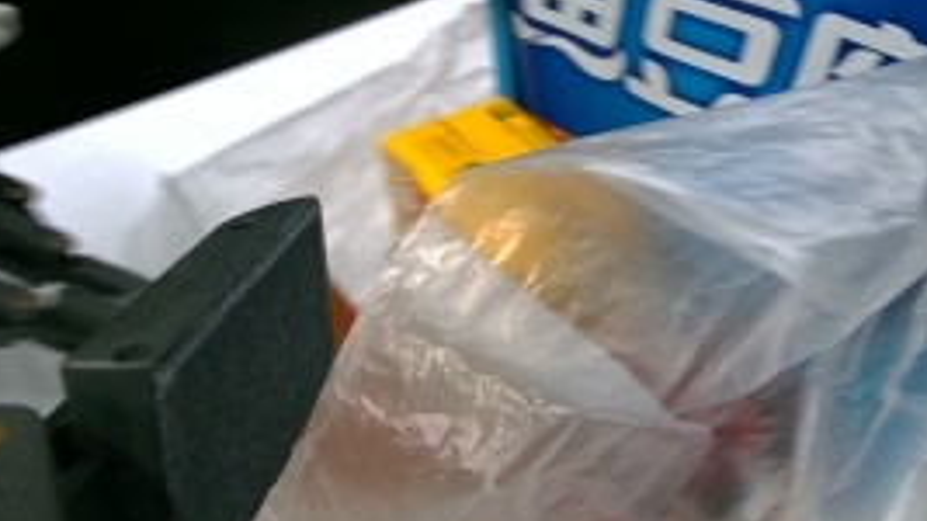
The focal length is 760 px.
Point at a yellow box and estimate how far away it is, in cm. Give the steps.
Position in the image: (484, 133)
Edge pixels: (390, 185), (520, 112)
Size in pixels = √((520 - 390)² + (185 - 112)²) = 149 px
Physical size ≈ 4.1 cm
Distance from the camera = focal length · physical size / size in pixels = 760 · 4.1 / 149 = 20.9 cm
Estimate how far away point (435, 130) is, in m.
0.209
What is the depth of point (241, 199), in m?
0.351
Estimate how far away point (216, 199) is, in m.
0.350
